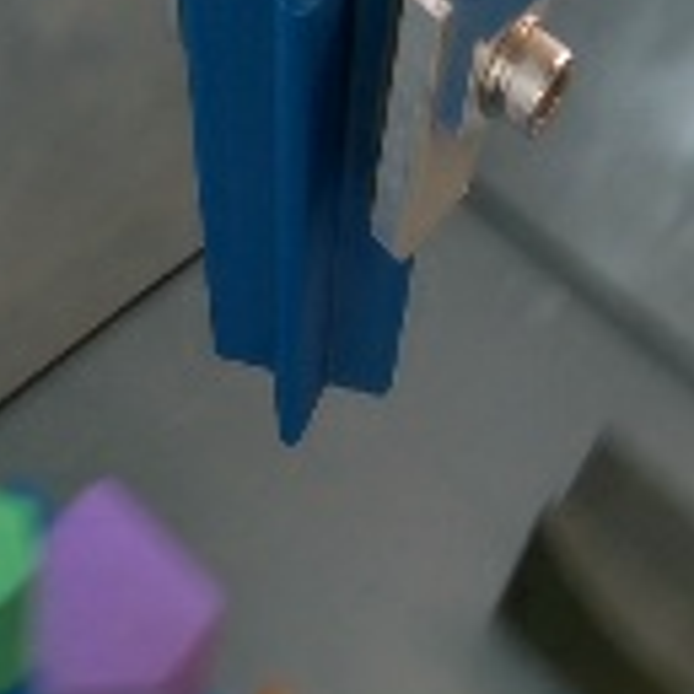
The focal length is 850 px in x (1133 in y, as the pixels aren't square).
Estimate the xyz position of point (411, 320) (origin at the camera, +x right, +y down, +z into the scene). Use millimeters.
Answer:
(42, -14, 570)

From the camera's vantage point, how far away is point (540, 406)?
55.3 cm

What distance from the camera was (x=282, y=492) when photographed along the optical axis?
478 millimetres

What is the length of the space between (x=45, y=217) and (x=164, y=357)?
95 millimetres

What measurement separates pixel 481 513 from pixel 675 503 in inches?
4.07

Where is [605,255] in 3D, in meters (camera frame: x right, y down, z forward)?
(0.180, -0.050, 0.615)

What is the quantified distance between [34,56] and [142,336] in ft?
0.467

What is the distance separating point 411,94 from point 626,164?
0.550m

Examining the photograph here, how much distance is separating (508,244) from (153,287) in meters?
0.262

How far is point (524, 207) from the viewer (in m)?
0.636

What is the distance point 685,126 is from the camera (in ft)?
1.996

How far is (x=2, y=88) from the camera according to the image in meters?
0.460

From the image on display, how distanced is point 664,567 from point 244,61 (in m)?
0.425

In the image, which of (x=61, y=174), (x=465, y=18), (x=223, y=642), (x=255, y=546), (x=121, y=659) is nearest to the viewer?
(x=465, y=18)

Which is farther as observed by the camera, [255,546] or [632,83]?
[632,83]

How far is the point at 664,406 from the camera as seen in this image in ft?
1.886

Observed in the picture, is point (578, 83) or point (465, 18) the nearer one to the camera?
point (465, 18)

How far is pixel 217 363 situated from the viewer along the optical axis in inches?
20.37

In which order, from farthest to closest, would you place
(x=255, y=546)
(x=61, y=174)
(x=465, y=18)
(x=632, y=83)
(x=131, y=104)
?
(x=632, y=83) > (x=131, y=104) > (x=61, y=174) > (x=255, y=546) > (x=465, y=18)

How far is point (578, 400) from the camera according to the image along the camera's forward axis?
0.562m

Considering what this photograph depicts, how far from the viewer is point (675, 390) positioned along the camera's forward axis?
585 millimetres

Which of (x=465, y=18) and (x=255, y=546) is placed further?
(x=255, y=546)

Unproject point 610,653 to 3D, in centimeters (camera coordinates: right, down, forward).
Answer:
(12.3, 10.8, 42.1)
